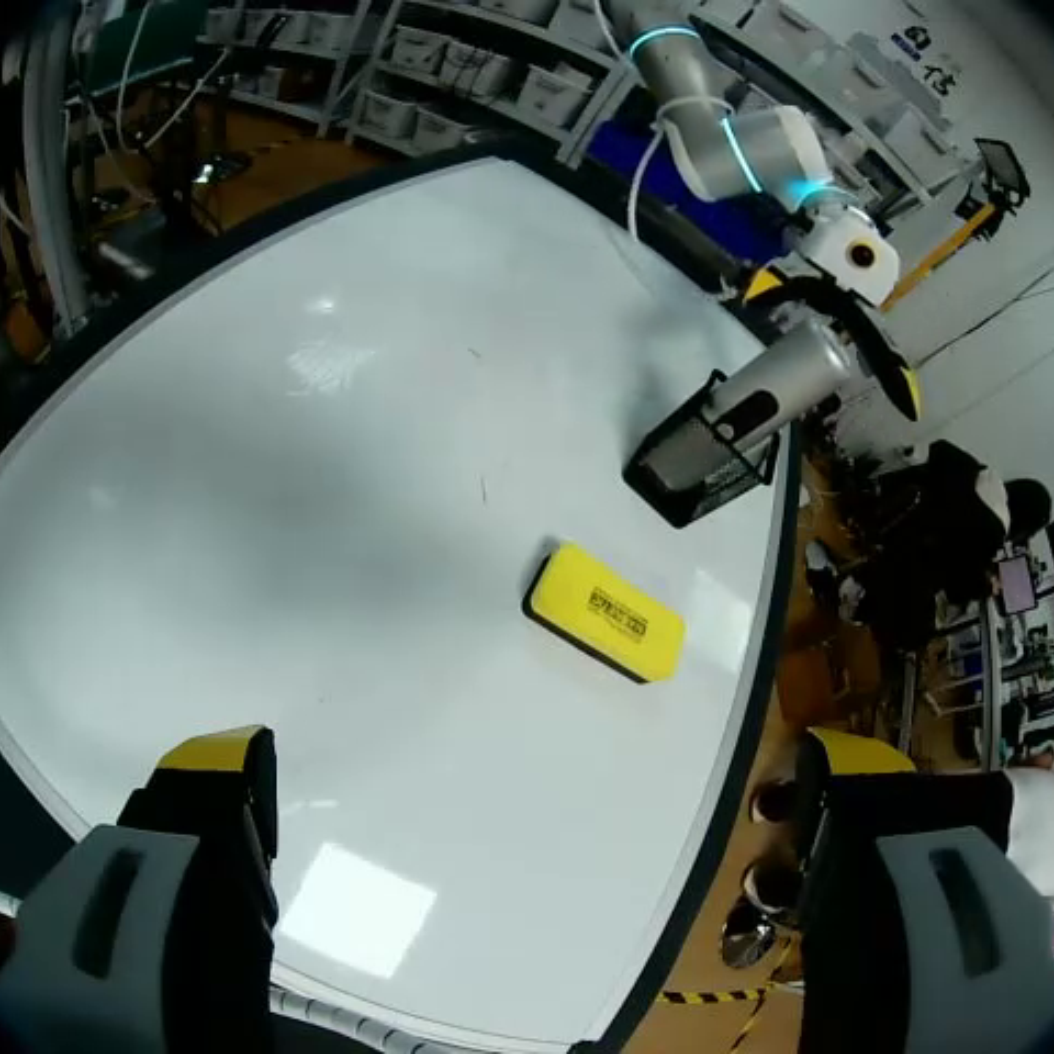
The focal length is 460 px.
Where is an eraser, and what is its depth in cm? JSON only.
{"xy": [604, 613], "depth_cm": 28.8}
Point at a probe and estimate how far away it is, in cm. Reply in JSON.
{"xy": [787, 389], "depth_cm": 25.9}
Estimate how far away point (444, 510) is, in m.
0.29
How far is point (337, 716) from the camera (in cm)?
22.0
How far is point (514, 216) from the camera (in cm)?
47.6
